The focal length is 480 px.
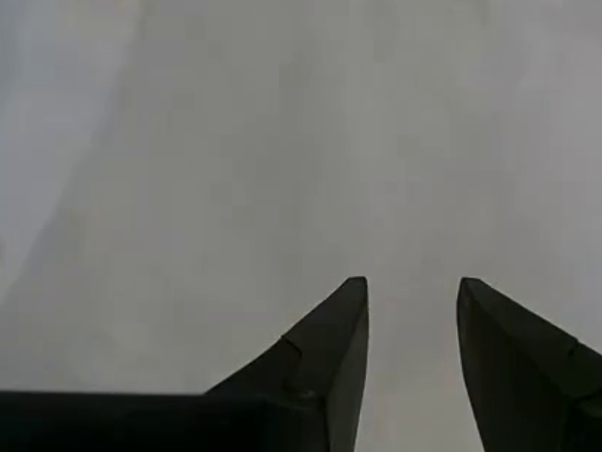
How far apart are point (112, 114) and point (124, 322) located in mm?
76

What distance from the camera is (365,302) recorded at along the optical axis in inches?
3.58

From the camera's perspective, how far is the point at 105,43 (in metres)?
0.182

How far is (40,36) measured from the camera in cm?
18.0

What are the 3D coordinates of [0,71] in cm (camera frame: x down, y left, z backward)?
(-5.5, 10.6, -18.0)

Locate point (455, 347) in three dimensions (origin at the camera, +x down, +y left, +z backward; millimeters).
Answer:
(45, -57, -172)

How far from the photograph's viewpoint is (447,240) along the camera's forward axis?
17.8 cm

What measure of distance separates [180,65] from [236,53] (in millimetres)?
21

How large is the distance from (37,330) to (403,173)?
145mm

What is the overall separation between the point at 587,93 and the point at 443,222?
0.081 metres

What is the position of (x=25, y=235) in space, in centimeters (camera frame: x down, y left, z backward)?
(0.3, 9.8, -18.2)

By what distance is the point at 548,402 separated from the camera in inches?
2.30

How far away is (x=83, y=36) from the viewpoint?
0.182 metres

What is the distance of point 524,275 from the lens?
17.7 centimetres

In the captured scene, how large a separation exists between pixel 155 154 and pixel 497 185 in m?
0.130

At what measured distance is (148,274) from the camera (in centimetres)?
18.1

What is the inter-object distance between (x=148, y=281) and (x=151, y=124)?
0.057 meters

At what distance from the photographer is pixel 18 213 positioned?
182 millimetres
